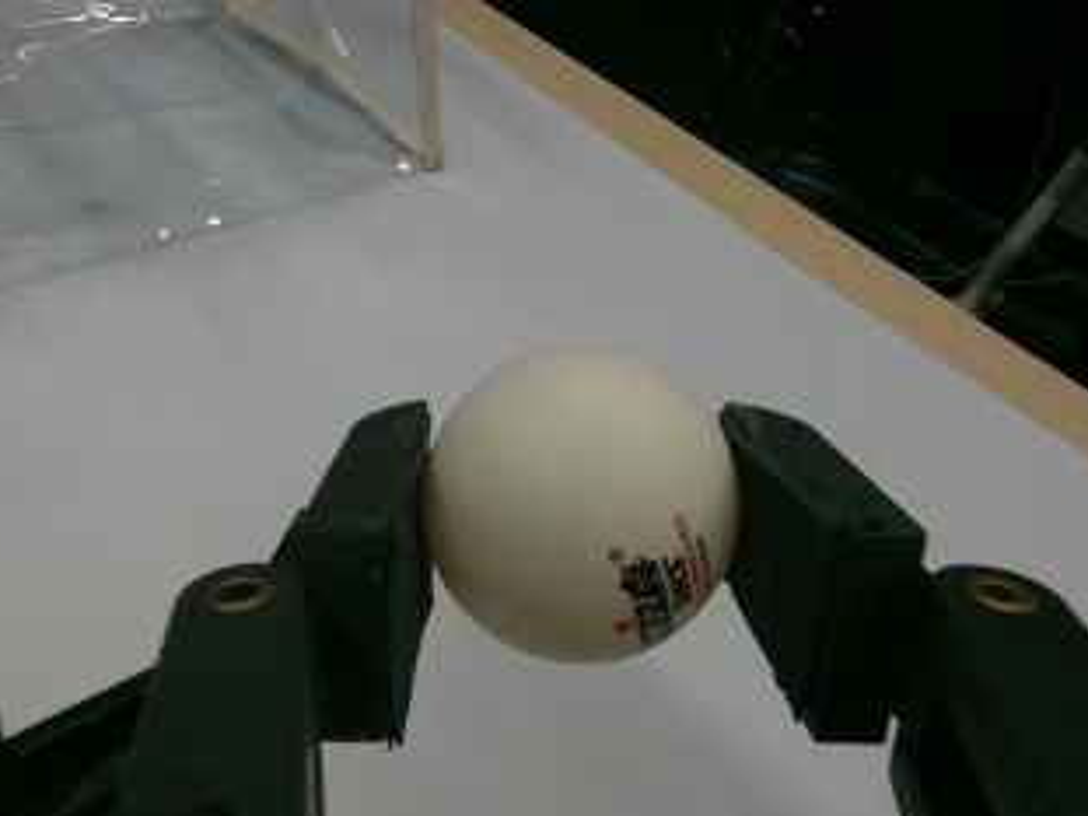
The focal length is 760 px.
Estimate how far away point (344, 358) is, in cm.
28.9
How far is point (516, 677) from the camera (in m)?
0.217
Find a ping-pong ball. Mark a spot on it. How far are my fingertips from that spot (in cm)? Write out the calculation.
Where the fingertips would meet: pixel (573, 463), depth ~ 11.2 cm
Ping-pong ball: pixel (578, 506), depth ~ 8.0 cm
Ahead = object depth - fingertip depth = 8.0 - 11.2 = -3.2 cm
Right of the fingertips ~ -0.2 cm
Down from the fingertips ~ 0.3 cm
Straight-line distance = sqrt(ahead**2 + right**2 + down**2) = sqrt((-3.2)**2 + (-0.2)**2 + 0.3**2) = 3.2 cm
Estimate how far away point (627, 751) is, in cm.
20.9
